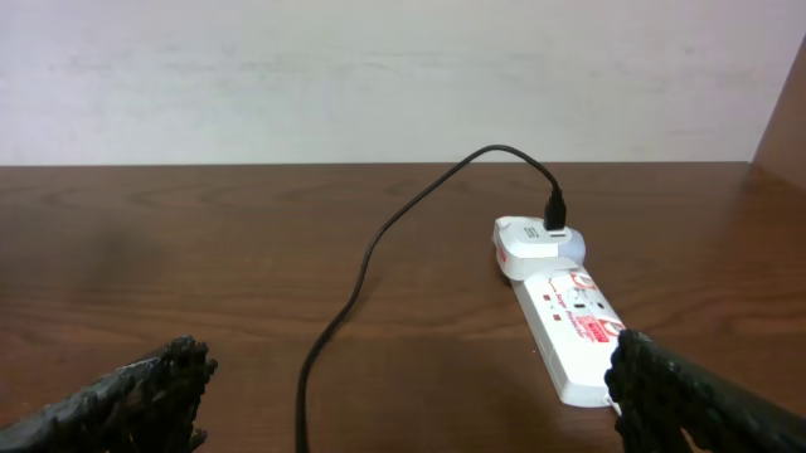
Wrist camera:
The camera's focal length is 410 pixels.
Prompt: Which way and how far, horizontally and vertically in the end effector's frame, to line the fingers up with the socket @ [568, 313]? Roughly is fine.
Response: Move 13 cm right and 12 cm down.

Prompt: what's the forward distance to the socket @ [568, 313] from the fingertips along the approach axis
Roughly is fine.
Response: 18 cm from the fingertips.

